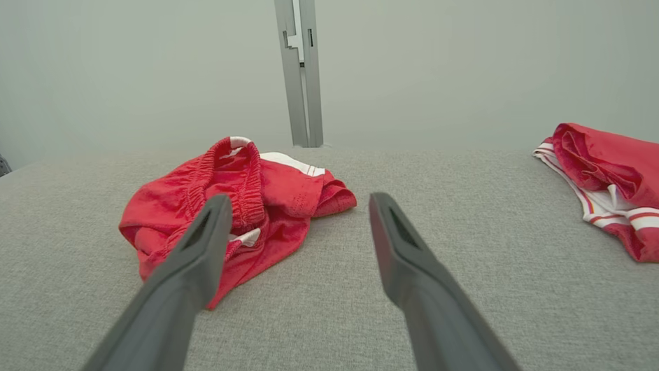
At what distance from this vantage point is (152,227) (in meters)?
0.254

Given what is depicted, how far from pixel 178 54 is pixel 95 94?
294 mm

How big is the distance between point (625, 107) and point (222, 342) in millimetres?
857

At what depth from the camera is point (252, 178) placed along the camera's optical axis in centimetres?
28.7

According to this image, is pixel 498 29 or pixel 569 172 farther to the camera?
pixel 498 29

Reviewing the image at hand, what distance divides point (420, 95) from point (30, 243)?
0.719 meters

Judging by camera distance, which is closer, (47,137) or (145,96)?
(145,96)

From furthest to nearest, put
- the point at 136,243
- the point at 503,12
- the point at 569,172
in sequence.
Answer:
1. the point at 503,12
2. the point at 569,172
3. the point at 136,243

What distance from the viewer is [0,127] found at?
947mm

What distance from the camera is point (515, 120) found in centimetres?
76.6

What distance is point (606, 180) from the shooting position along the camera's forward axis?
34.1 centimetres

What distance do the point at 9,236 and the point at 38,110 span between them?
78.4 cm

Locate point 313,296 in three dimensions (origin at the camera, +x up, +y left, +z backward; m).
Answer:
(-0.083, 0.013, -0.262)

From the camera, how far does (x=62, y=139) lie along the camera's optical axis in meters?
0.940

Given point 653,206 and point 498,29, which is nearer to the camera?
point 653,206

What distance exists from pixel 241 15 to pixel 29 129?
78.5 centimetres

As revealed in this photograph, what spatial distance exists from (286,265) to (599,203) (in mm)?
290

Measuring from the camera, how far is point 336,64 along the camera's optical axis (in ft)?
2.463

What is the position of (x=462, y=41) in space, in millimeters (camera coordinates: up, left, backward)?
(281, -259, -700)

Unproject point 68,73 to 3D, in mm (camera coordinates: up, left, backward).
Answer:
(301, 697, -829)

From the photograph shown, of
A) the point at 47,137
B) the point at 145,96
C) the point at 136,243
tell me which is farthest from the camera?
the point at 47,137

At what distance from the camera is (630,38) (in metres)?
0.664

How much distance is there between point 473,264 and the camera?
0.284m
